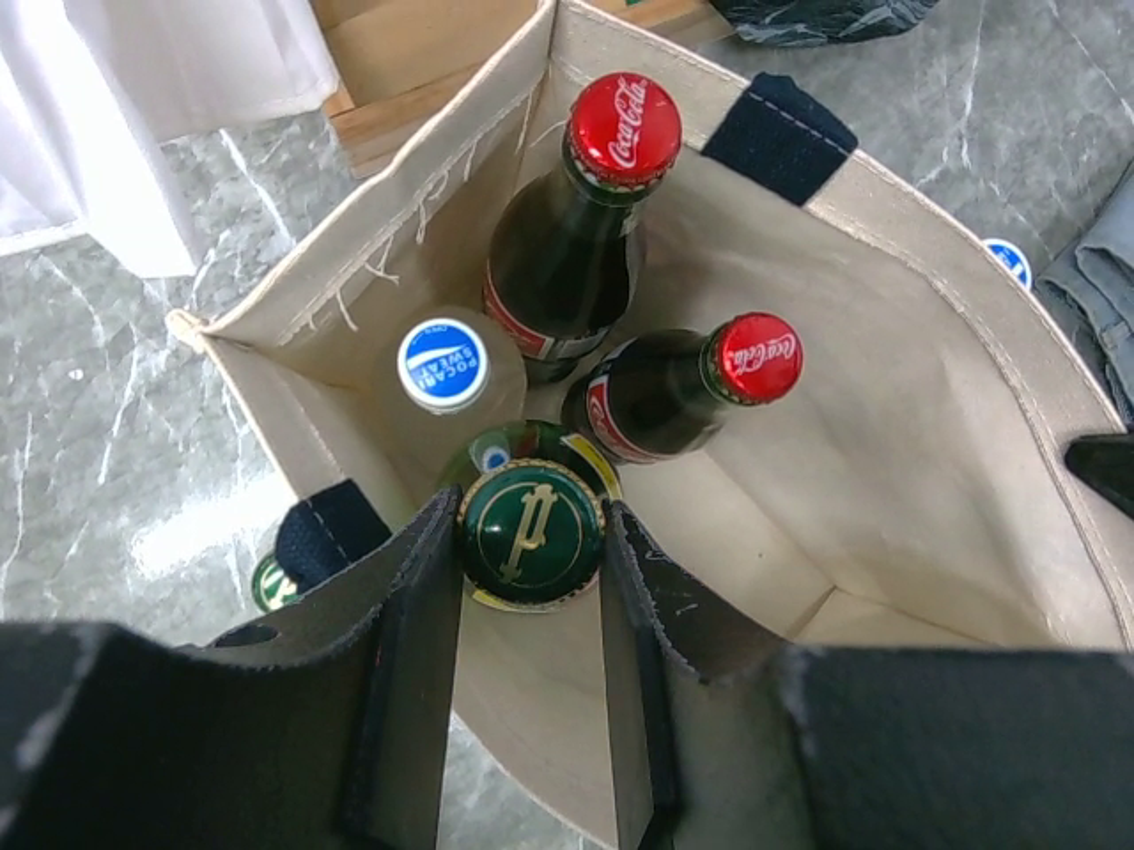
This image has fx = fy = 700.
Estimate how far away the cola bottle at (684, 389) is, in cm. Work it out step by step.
Real size ≈ 4.7 cm
Edge pixels: (656, 332), (708, 436)
Apparent size = √((708 − 656)² + (436 − 332)²) = 116 px
Distance = focal length × real size ÷ apparent size = 700 × 4.7 ÷ 116 = 28.4 cm
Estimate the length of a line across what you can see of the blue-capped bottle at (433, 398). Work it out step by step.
Real size ≈ 6.0 cm
Edge pixels: (390, 437), (506, 336)
Apparent size = √((506 − 390)² + (437 − 336)²) = 154 px
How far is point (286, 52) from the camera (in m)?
0.19
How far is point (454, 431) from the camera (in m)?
0.27
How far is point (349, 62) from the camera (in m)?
0.43
